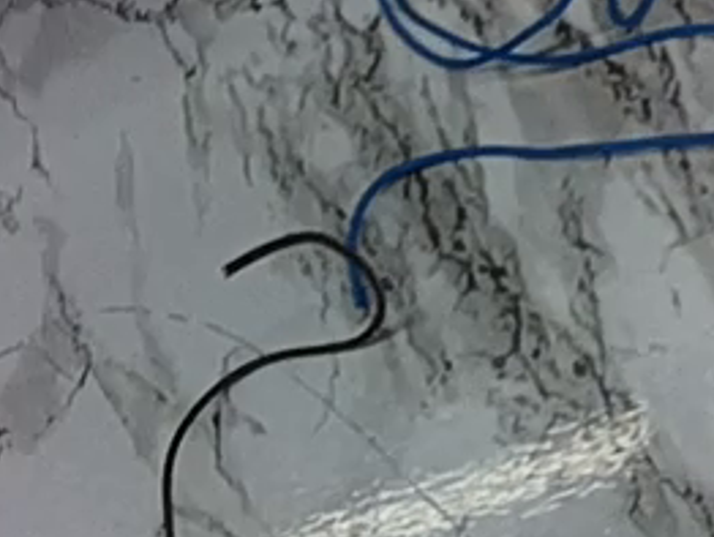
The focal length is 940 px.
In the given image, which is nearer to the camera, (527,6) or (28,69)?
(527,6)

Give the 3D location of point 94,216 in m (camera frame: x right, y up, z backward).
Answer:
(-0.066, 0.013, -0.230)

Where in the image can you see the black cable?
(167, 505)

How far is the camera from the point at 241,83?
22.2cm

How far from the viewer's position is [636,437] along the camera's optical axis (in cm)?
17.7

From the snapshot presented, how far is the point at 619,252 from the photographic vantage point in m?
0.184

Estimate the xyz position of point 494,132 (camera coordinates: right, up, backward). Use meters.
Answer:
(0.029, 0.029, -0.198)

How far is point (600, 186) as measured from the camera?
0.616 ft

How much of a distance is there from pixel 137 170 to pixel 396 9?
0.074 metres

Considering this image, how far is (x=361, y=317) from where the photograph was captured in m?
0.201

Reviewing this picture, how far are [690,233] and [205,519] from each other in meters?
0.122

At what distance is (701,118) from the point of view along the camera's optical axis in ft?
0.600

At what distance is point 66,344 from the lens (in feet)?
0.741

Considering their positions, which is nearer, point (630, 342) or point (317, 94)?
point (630, 342)

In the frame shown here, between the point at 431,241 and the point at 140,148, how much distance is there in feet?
0.261

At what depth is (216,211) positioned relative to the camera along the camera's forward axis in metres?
0.217

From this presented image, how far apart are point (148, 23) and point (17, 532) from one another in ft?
0.441

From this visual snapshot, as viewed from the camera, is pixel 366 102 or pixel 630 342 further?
pixel 366 102
